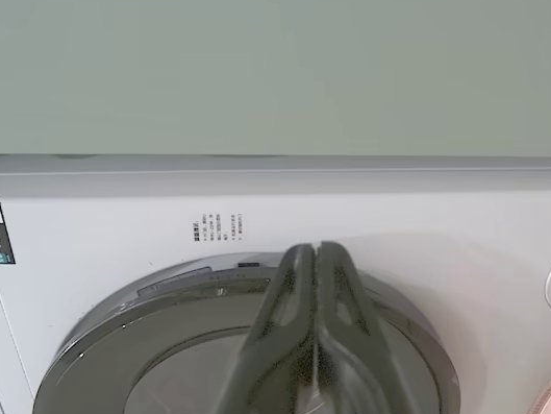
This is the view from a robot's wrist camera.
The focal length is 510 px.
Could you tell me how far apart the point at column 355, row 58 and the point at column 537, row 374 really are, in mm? 495 mm
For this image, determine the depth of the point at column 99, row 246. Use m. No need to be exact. 0.52 m
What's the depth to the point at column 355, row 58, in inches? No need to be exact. 18 in
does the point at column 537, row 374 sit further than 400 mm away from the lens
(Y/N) Y
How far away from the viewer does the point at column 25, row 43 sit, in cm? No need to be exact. 44 cm
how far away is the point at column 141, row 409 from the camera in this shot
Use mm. 611 mm
